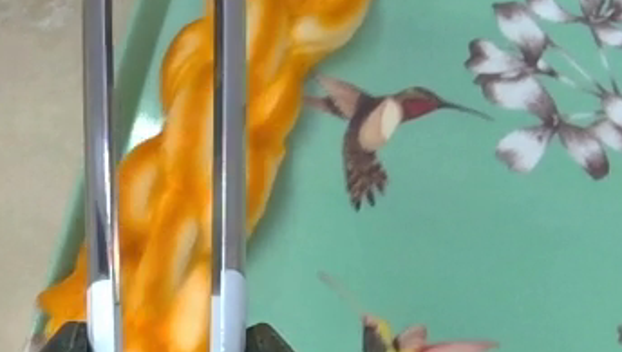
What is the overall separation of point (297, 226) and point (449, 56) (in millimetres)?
98

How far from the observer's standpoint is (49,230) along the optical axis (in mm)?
333

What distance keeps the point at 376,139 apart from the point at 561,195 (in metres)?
0.077

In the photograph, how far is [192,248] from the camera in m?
0.303

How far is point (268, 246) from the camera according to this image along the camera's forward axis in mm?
331

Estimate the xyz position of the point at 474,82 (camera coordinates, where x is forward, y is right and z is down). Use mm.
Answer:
(351, 67, -39)

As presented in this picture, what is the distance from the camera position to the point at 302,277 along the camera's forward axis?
1.073 feet

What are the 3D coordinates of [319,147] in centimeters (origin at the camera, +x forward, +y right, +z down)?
(34.3, 0.2, -1.2)

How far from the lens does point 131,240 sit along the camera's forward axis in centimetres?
30.5

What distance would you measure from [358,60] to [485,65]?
0.173 ft

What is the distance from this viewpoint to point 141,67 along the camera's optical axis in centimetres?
35.1

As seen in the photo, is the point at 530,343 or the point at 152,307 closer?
the point at 152,307

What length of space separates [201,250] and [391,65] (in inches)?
4.64

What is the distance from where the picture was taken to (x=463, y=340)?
0.320 meters

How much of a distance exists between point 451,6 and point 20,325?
9.19 inches

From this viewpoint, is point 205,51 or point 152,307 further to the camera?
point 205,51

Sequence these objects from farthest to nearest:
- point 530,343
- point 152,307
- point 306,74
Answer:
point 306,74 → point 530,343 → point 152,307

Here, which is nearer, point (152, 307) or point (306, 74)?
point (152, 307)

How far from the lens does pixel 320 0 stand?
1.112 feet

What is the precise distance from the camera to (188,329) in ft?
0.984

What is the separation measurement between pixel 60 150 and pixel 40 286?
0.205 feet

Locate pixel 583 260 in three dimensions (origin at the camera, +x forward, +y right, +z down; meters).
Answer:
(0.330, 0.106, 0.035)

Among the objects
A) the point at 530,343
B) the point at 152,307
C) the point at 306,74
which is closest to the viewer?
the point at 152,307
